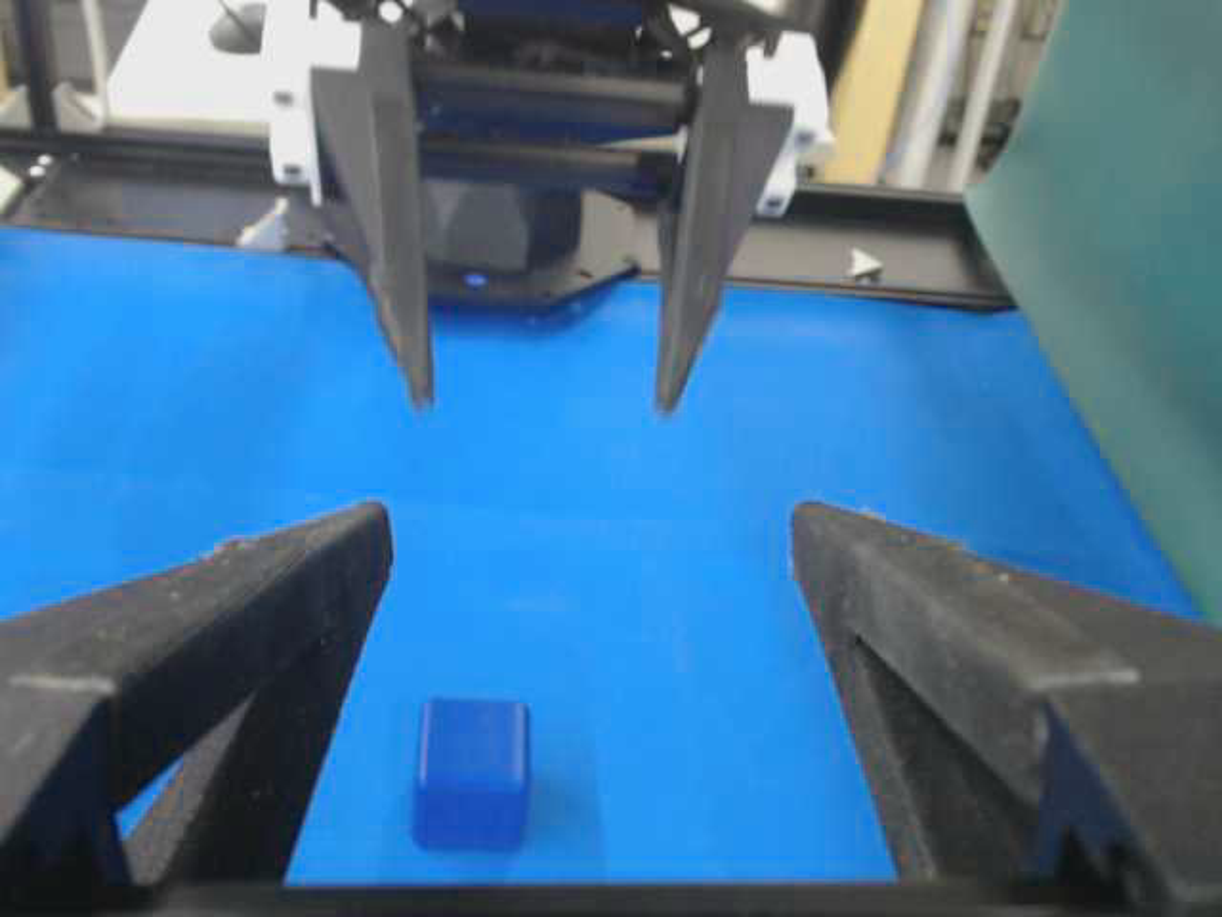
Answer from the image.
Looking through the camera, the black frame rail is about 0.881 m away.
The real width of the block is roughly 0.038 m.
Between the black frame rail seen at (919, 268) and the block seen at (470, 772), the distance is 0.589 m.
